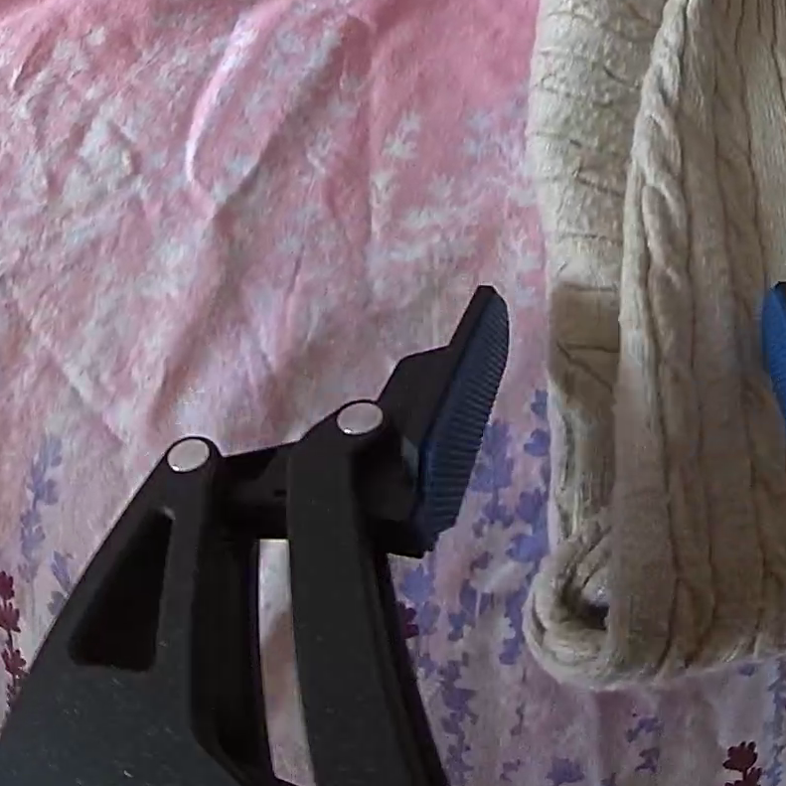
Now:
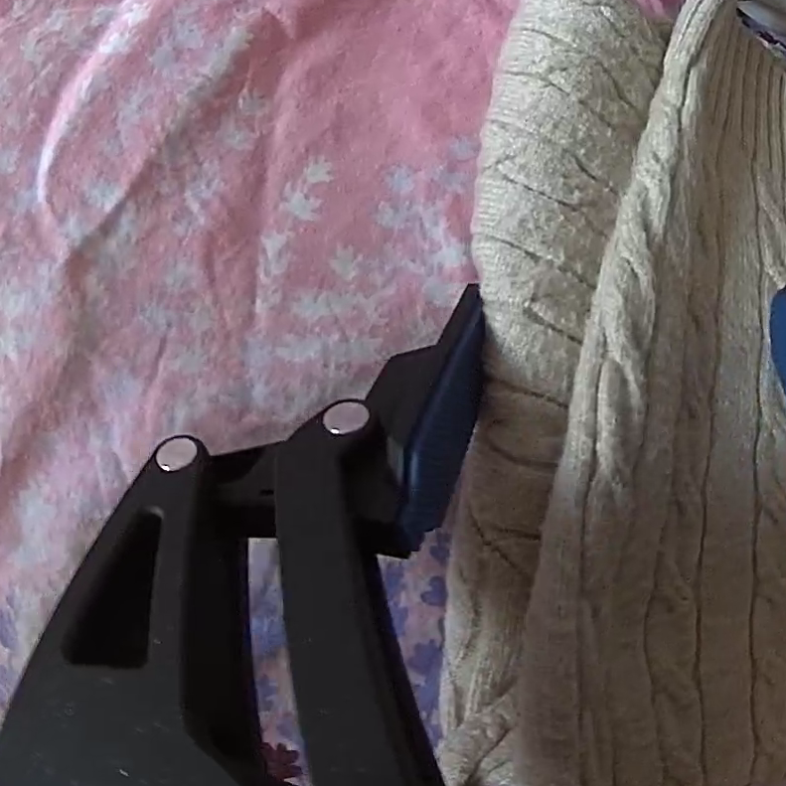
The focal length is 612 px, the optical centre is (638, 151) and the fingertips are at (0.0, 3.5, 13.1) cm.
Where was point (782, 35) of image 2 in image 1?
out of view
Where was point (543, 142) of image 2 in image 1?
[576, 60]
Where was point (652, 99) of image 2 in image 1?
[663, 10]
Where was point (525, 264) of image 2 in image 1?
[571, 150]
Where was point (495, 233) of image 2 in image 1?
[544, 129]
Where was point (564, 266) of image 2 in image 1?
[602, 149]
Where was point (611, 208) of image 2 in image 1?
[636, 101]
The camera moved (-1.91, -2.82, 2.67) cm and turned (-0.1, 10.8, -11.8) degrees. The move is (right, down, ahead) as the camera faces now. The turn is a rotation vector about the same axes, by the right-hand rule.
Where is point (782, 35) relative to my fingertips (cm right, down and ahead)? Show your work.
Match in image 1: out of view, so can't triangulate
Depth by eye ≈ 22.7 cm
Right of the camera ≈ 5.5 cm
Down from the camera ≈ -4.5 cm
Offset = (right, down, depth) − fingertips = (5.5, -4.5, 22.7) − (0.0, 3.5, 13.1) = (5.5, -8.0, 9.6) cm
If I closed now, would that point be between the fingertips? no
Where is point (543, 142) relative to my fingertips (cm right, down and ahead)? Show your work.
Match in image 1: (576, 60)
Lens distortion: small
With the camera's turn undone = (576, 60) rotated by (0.1, -10.8, 11.8) degrees = (478, 32)
Parallax in y = 32 − 142 = -110 px
Pixels from centre = 32 − 151 = -119 px
Depth = (focal length × move down − pixels from centre × move ahead) / parallax = (612 × (-2.82) − (-119) × 2.67) / (-110) = (-1725.84 − (-317.73)) / (-110) = -1408.11 / (-110) = 12.8 cm
Right of the camera = (x − centre x) × depth / focal length = (543 − 638) × 12.8 / 612 = -2.0 cm
Down from the camera = (y − centre y) × depth / focal length = (142 − 151) × 12.8 / 612 = -0.2 cm
Offset = (right, down, depth) − fingertips = (-2.0, -0.2, 12.8) − (0.0, 3.5, 13.1) = (-2.0, -3.7, -0.3) cm
If I closed now, would that point be between the fingertips? no
